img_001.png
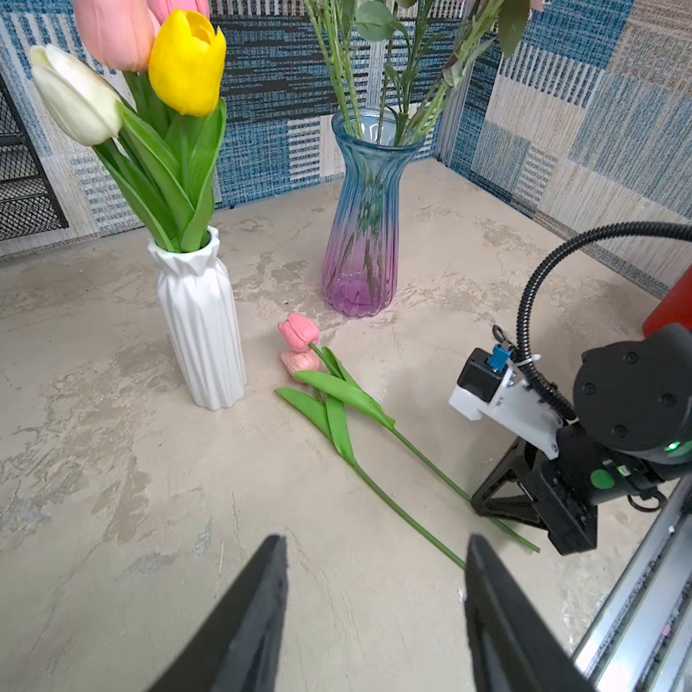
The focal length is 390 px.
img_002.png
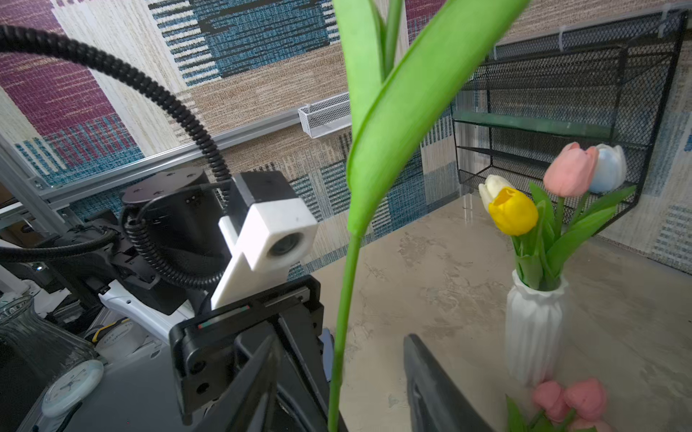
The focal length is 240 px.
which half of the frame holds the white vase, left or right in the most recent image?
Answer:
right
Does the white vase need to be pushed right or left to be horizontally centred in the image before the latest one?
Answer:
right
